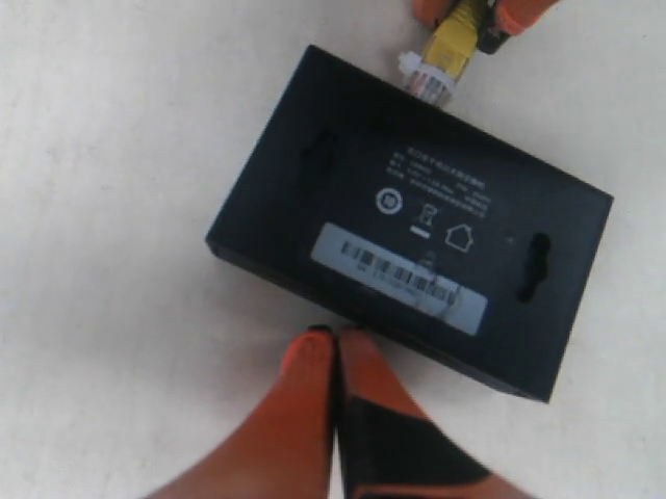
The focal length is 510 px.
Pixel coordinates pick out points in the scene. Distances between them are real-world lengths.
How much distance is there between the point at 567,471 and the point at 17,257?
0.480ft

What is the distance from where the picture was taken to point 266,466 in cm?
6.5

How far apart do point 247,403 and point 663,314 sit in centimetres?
11.7

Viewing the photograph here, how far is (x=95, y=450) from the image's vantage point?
0.386 feet

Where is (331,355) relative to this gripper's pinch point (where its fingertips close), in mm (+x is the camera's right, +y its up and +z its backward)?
(-2, 7, 20)

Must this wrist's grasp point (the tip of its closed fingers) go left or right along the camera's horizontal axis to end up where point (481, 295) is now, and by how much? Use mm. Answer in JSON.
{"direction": "right", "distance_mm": 32}

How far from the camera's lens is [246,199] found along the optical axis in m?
0.11

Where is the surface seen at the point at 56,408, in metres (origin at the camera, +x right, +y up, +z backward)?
(-0.063, -0.041, -0.118)

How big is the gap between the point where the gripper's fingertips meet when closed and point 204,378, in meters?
0.03

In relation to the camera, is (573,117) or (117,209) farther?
(573,117)

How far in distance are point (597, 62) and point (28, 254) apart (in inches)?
6.59

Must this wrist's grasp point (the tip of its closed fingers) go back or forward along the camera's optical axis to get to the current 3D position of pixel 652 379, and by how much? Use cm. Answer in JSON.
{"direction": "forward", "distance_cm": 2.1}

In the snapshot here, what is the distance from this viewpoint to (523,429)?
0.435 ft

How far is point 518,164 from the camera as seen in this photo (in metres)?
0.12

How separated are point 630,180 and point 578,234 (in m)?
0.04

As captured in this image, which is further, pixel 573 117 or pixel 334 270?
pixel 573 117

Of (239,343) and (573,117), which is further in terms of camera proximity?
(573,117)

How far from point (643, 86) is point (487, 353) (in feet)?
0.34

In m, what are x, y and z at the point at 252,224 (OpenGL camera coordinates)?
(-0.017, 0.001, -0.112)

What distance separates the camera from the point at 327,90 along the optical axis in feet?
0.39

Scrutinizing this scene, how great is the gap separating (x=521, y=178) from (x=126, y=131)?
99mm

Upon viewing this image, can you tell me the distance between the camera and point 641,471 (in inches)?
5.32

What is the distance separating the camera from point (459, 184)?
0.12m

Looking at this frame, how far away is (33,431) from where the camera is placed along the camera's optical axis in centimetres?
11.7

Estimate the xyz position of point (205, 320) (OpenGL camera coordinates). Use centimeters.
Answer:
(-3.1, -2.3, -12.6)
